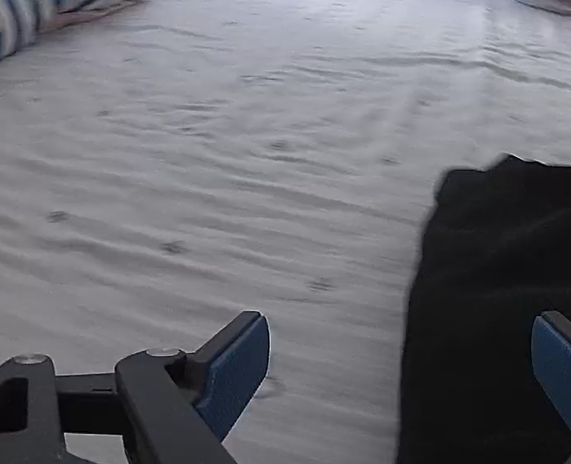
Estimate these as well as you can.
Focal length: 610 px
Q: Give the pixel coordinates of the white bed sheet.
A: column 260, row 117
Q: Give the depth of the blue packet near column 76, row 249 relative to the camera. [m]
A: Not in this picture.
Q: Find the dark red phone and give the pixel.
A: Not in this picture.
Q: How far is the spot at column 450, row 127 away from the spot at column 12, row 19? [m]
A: 0.517
